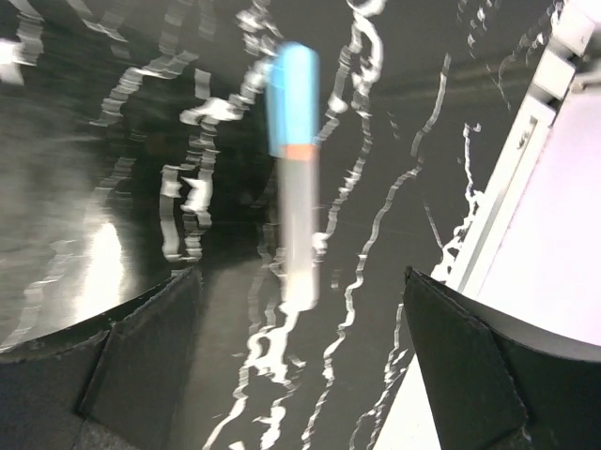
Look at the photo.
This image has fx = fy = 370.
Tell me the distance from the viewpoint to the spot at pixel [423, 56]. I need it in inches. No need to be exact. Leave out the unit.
7
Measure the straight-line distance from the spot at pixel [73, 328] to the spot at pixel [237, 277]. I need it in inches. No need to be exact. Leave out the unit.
4
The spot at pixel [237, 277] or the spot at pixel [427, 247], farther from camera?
spot at pixel [427, 247]
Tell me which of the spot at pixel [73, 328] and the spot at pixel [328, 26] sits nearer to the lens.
spot at pixel [73, 328]
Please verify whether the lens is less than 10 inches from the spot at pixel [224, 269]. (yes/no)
Yes
